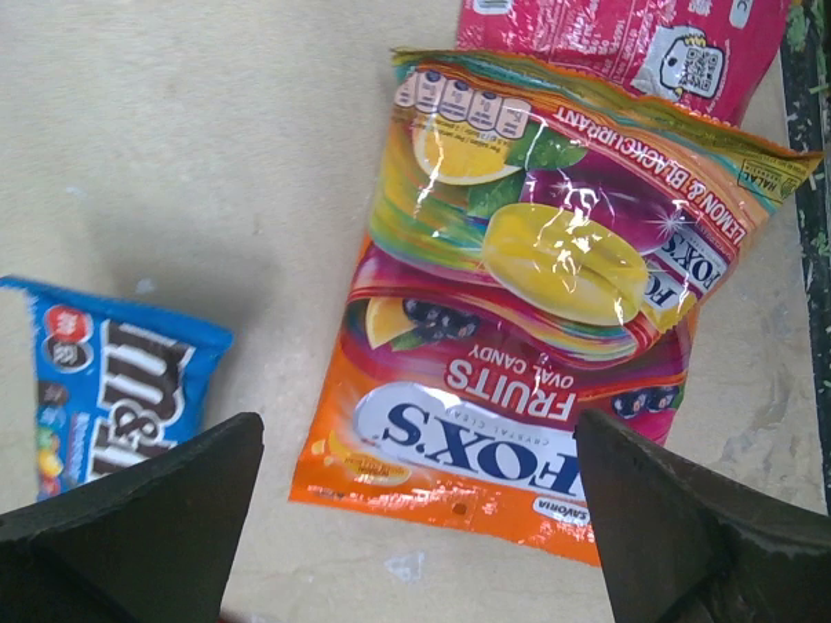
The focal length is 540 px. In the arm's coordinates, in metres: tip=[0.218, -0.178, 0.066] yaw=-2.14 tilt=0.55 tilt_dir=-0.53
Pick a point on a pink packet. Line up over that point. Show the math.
Pink packet: at (696, 54)
Where the gripper would land: (424, 381)
Offset right in the picture: about 0.083 m
Offset up in the picture: about 0.103 m
Picture right, in the arm's axes = (cos(yaw), sin(yaw)) = (cos(-2.14), sin(-2.14)) = (-0.539, -0.842)
Picture up, in the arm's axes = (-sin(yaw), cos(yaw)) = (0.842, -0.539)
Move = offset right * picture right + offset up * picture up = 0.083 * (-0.539, -0.842) + 0.103 * (0.842, -0.539) = (0.042, -0.125) m
New position = tip + move = (0.218, -0.178) + (0.042, -0.125) = (0.260, -0.303) m
Distance to move = sqrt(0.042^2 + (-0.125)^2) = 0.132 m
Lined up already (within 0.02 m)? 0.132 >= 0.02, so no
